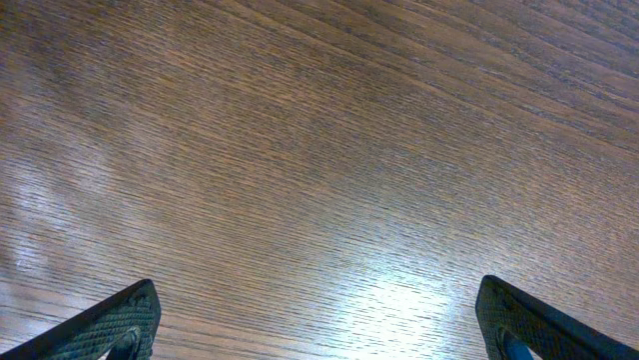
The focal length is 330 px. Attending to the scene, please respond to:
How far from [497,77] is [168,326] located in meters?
0.19

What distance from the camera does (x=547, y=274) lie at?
0.16 m

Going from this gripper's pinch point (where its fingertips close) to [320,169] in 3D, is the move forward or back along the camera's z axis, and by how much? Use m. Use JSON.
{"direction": "forward", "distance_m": 0.042}

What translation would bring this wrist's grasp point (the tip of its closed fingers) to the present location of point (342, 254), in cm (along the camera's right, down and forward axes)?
(1.2, 0.1, 5.6)

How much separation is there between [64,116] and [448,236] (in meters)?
0.17

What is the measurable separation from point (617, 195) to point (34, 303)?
0.916 feet

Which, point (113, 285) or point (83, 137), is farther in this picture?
point (113, 285)

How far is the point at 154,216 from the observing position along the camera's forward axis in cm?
14.2

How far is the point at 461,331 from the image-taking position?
17.1 centimetres

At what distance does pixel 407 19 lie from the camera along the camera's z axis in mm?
118

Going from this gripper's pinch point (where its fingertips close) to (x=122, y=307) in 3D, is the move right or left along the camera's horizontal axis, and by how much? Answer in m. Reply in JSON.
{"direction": "left", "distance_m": 0.047}

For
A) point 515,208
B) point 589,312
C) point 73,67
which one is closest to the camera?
point 73,67

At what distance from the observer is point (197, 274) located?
0.15 metres

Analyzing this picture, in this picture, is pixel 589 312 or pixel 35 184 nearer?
pixel 35 184

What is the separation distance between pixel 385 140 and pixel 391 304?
8.5 cm

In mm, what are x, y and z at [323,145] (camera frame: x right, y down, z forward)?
(2, -14, 133)

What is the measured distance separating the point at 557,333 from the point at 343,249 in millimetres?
94

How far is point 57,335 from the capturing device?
6.3 centimetres

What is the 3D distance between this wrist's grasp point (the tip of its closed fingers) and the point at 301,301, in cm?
7.1

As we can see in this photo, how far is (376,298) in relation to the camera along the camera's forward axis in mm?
161

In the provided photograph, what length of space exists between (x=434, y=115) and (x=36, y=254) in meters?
0.19

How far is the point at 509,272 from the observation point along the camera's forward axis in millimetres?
159

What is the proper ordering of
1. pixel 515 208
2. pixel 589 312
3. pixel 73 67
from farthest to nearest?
pixel 589 312 > pixel 515 208 > pixel 73 67

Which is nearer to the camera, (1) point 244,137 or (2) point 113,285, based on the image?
(1) point 244,137

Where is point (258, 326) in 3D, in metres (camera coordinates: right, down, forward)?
(-0.032, 0.075, 0.165)

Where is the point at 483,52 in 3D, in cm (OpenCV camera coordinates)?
(6.3, -4.9, 12.3)

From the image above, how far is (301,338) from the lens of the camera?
16.8 centimetres
